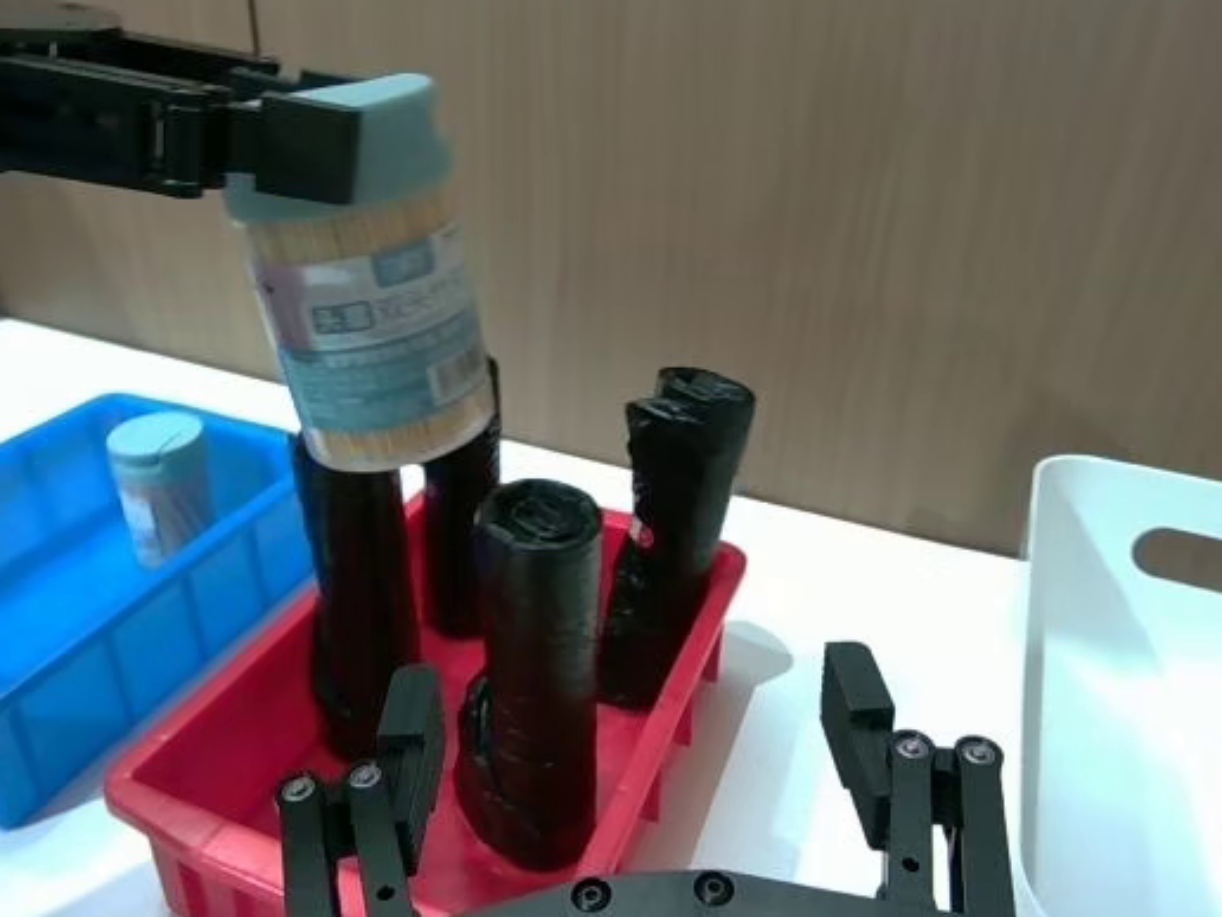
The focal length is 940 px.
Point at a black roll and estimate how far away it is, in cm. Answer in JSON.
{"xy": [524, 773], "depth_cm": 34.8}
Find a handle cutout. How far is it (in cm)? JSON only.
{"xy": [1175, 555], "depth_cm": 55.0}
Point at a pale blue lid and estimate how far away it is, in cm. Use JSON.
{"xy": [403, 150], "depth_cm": 18.9}
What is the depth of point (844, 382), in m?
0.591
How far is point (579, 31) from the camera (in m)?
0.568
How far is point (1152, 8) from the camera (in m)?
0.452
